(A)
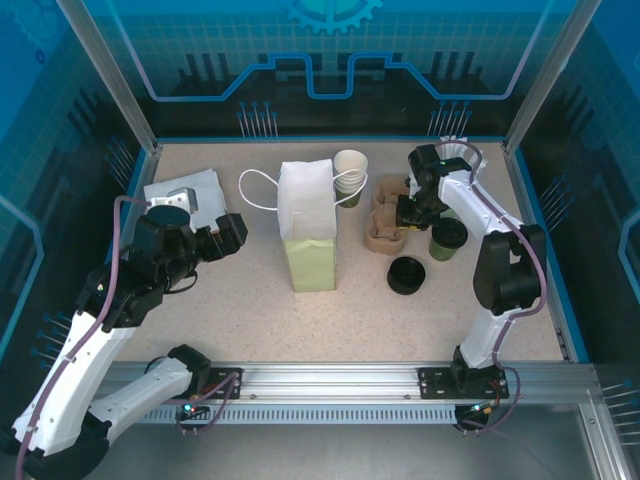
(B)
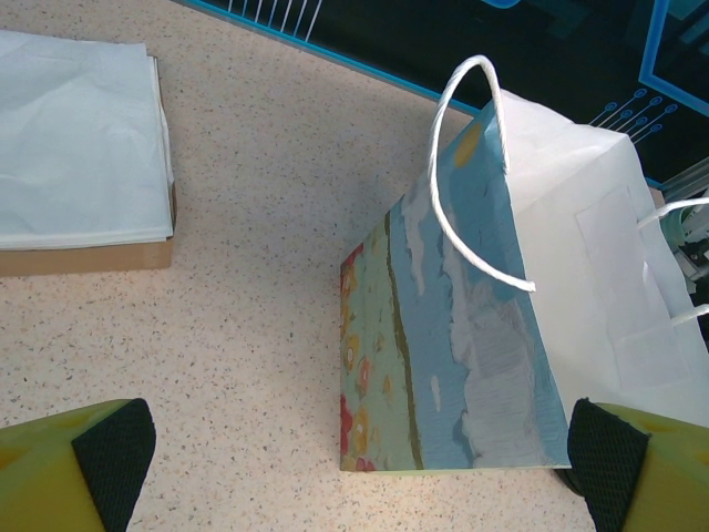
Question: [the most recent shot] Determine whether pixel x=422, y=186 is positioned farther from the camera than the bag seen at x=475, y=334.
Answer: Yes

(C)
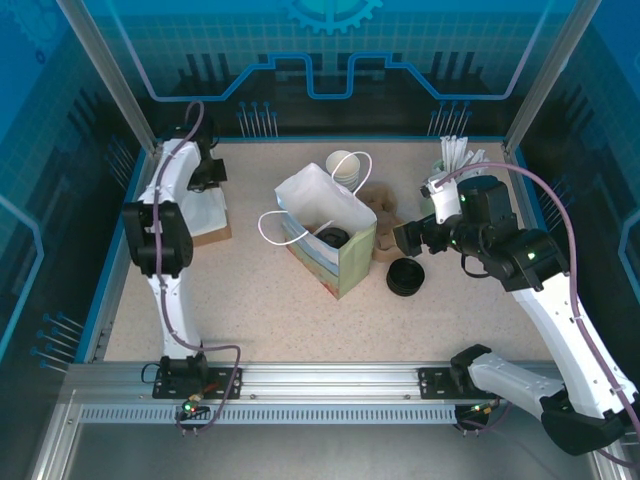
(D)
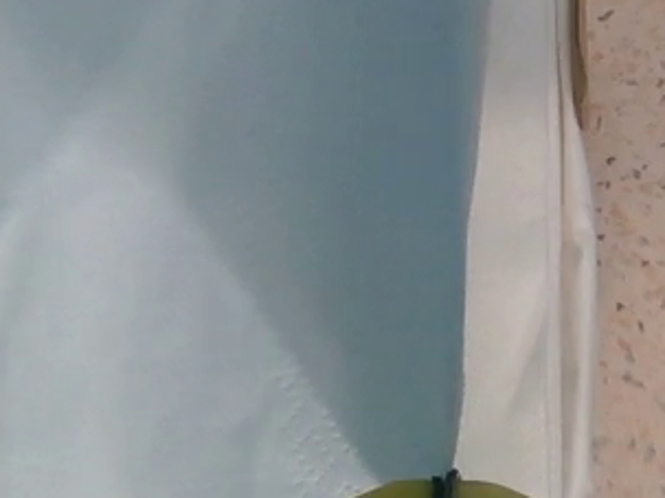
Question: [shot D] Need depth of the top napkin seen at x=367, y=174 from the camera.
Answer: ~17.5 cm

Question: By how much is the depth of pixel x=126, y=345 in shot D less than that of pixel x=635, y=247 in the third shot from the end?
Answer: 7.6 cm

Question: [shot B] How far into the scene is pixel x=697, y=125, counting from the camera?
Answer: ~74.2 cm

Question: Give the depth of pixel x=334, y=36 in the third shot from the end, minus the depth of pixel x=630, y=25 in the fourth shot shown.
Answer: 44.5 cm

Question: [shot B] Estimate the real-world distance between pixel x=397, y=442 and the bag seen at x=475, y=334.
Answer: ~11.6 cm

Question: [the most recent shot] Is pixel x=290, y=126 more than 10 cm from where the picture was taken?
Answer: Yes

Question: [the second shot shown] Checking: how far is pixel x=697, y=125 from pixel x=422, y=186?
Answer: ~71.4 cm

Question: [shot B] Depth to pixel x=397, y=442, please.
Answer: ~30.3 cm

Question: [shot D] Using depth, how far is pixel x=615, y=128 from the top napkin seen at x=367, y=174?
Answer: ~5.6 cm

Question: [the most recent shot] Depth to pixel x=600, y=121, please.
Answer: ~18.1 cm

